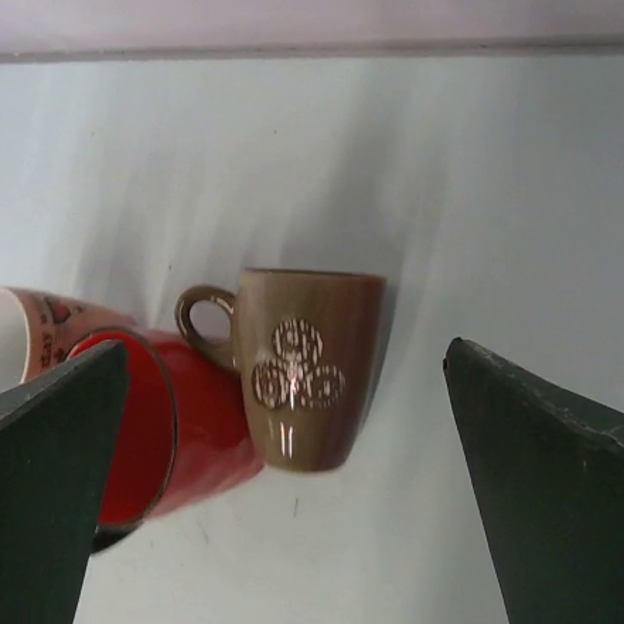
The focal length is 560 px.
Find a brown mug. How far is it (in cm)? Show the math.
Pixel: (302, 343)
Edge pixels: (269, 465), (282, 270)
Apparent span = sqrt((282 - 269)^2 + (465 - 270)^2) = 195 px
Real span ≈ 8.4 cm
Depth = focal length * real span / apparent span = 560 * 8.4 / 195 = 24.1 cm
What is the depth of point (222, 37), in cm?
31.9
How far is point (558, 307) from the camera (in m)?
0.22
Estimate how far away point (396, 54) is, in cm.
27.5
